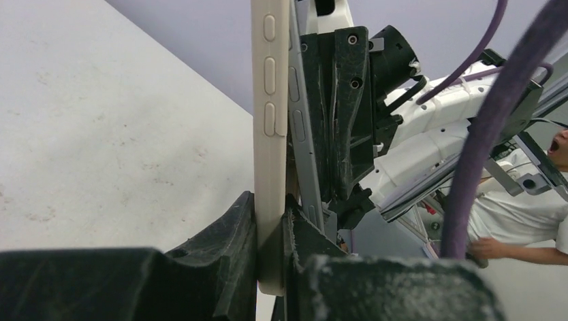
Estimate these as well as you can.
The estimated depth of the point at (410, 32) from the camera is 27.2 inches.
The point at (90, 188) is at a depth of 14.3 inches.
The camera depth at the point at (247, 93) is 31.0 inches.
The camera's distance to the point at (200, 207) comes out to 17.9 inches.
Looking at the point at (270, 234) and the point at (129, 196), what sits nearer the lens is the point at (270, 234).
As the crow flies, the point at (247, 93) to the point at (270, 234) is 28.0 inches.
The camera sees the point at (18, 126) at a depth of 14.1 inches.
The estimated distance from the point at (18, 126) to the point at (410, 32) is 29.6 inches.
